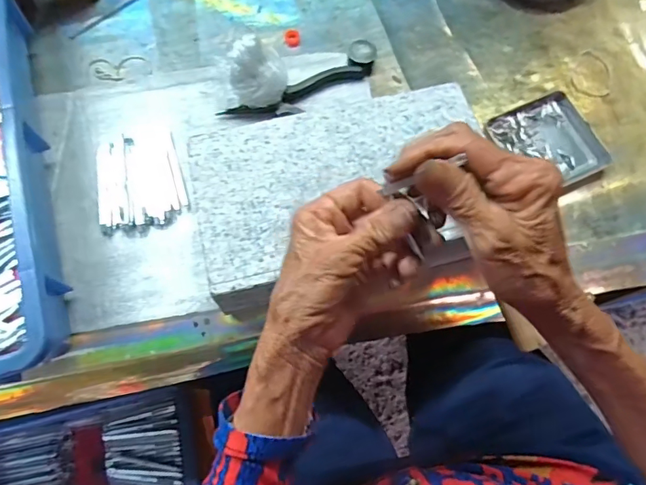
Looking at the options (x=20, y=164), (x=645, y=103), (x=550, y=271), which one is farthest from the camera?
(x=645, y=103)

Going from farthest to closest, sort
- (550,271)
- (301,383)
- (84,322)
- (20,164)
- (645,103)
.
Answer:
(645,103) > (84,322) > (20,164) > (301,383) > (550,271)

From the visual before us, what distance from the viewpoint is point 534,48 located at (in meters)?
0.526

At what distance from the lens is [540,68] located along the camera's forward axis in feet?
1.693

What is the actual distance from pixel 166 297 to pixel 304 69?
0.935 feet

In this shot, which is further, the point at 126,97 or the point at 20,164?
the point at 126,97

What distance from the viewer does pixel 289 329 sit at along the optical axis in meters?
0.257

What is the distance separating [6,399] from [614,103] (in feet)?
2.217

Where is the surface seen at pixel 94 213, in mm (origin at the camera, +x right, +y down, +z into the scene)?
(-221, -28, 447)

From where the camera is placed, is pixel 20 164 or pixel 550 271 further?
pixel 20 164

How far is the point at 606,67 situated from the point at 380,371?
0.646 meters

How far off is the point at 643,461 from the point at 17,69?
58.7 centimetres

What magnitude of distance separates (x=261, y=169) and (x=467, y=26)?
331mm

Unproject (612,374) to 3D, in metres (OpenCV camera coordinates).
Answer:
(0.161, 0.073, 0.258)

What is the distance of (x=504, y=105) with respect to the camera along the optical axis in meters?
0.499

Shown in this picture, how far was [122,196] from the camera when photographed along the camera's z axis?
1.463 feet

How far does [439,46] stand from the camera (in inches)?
20.61

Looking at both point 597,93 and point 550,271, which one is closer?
point 550,271

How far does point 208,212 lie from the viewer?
367 mm

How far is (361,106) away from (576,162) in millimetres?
241

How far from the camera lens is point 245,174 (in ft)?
1.242

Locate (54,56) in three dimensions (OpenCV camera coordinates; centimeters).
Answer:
(-29.9, -20.7, 51.5)

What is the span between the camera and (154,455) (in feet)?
1.874
